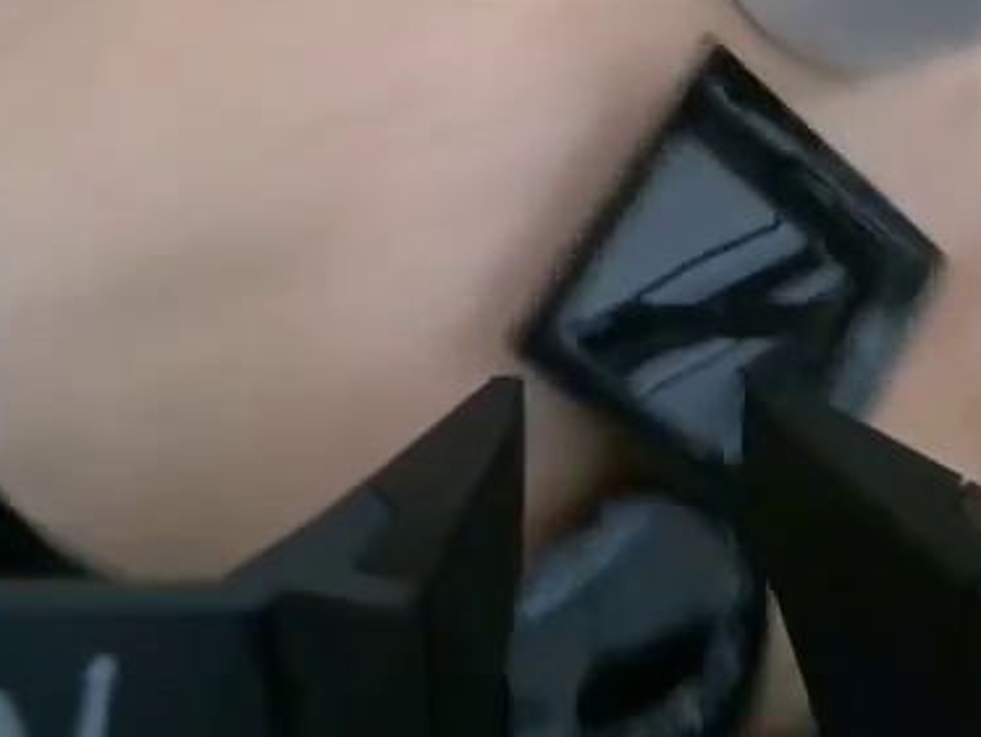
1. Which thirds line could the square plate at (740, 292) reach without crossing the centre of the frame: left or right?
Right.
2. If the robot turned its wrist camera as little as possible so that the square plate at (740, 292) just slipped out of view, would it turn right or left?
Left.
